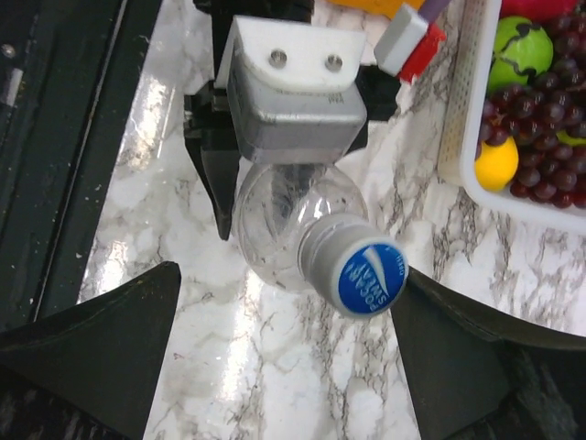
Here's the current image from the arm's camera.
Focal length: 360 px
**Distance of the blue cap seen at [368, 278] from the lens, in inches?**
4.5 inches

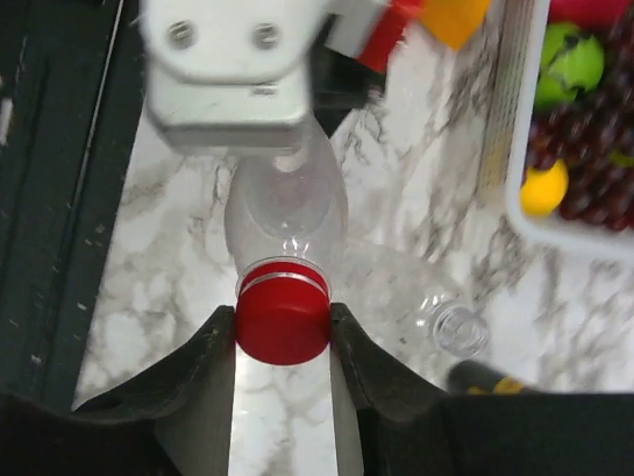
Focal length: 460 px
**Distance of pixel [407, 403] from the lens, in inches?**
2.8 inches

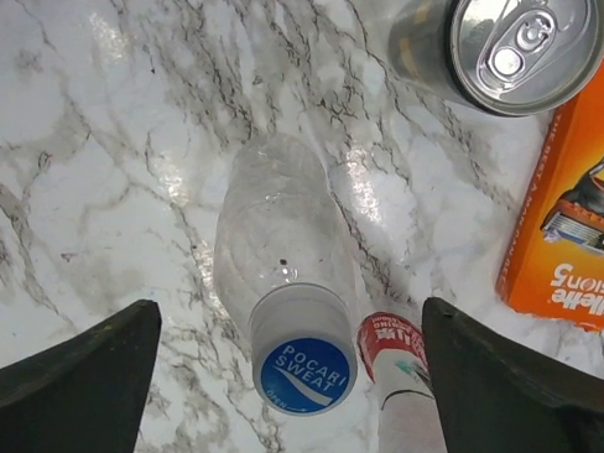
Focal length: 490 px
**Distance of pixel [53, 412] from the lens, in inches?**
3.5 inches

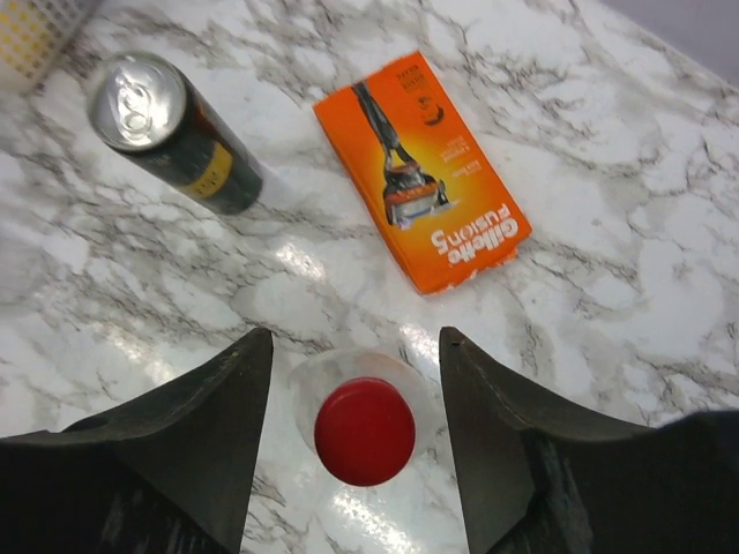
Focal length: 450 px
**Distance of the dark drink can seen at [174, 132] from the lens, in inches?**
9.2 inches

